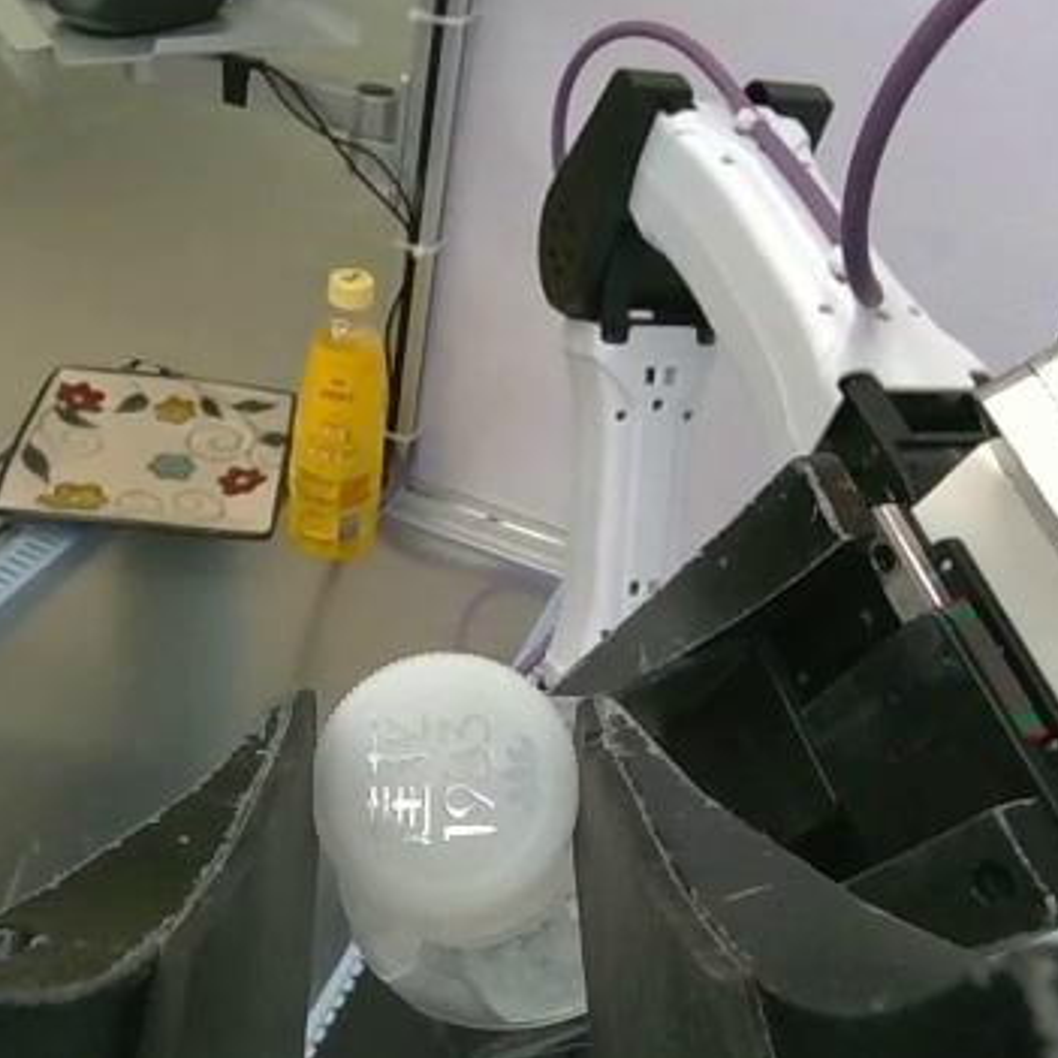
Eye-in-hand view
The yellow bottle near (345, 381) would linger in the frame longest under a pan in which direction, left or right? Left.
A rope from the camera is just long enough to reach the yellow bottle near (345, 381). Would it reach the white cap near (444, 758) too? Yes.
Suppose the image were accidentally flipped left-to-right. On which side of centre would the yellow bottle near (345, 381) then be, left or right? Right.
